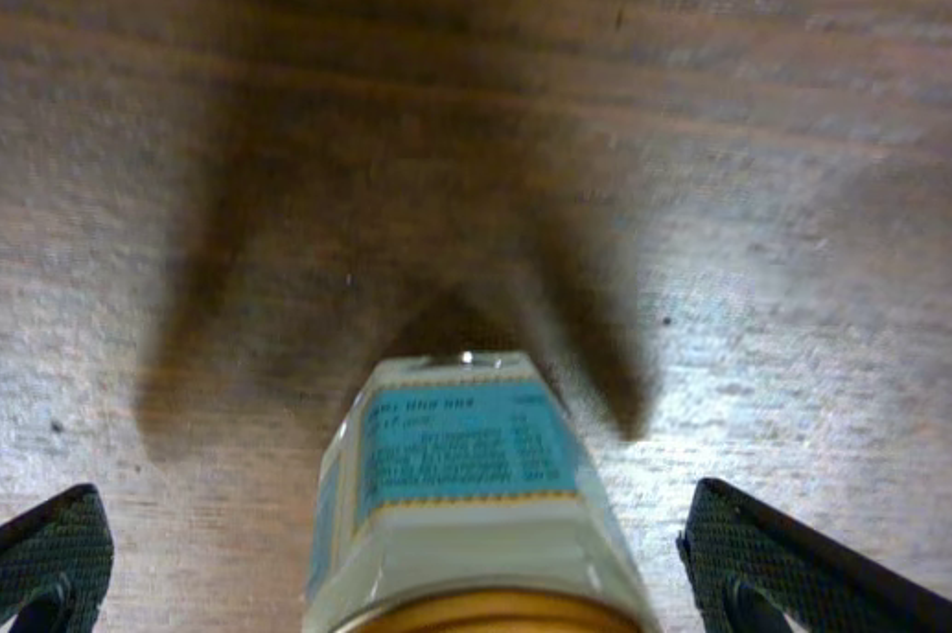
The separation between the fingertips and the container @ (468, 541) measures 35 mm.
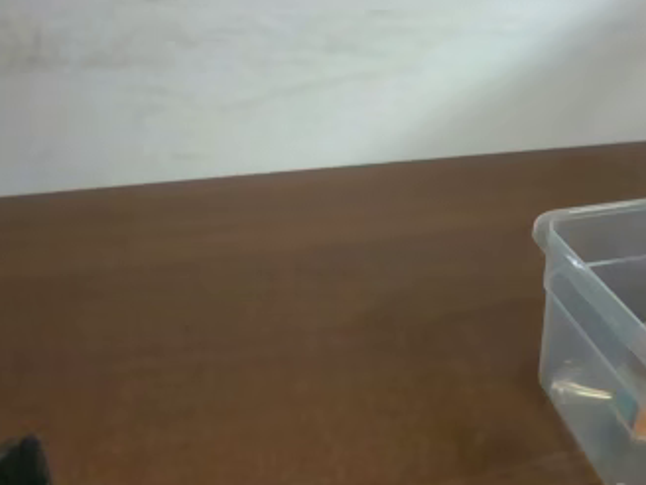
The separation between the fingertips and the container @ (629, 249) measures 279 mm.
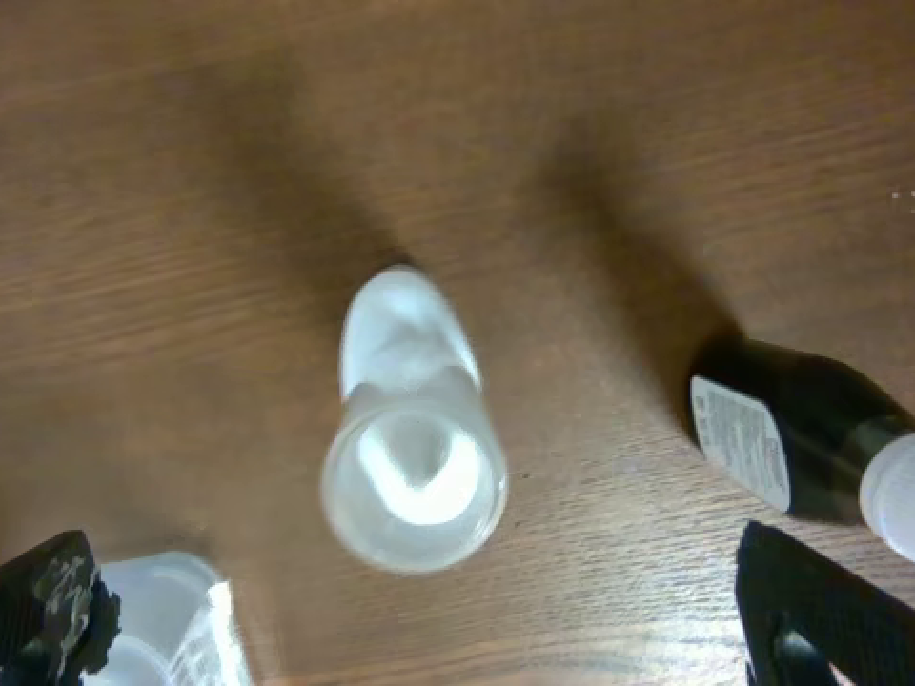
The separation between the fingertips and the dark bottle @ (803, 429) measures 137 mm.
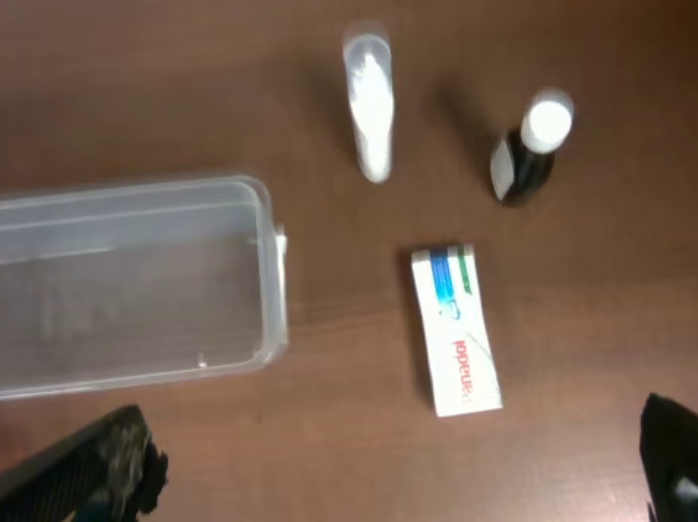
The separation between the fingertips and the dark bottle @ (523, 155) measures 299 mm.
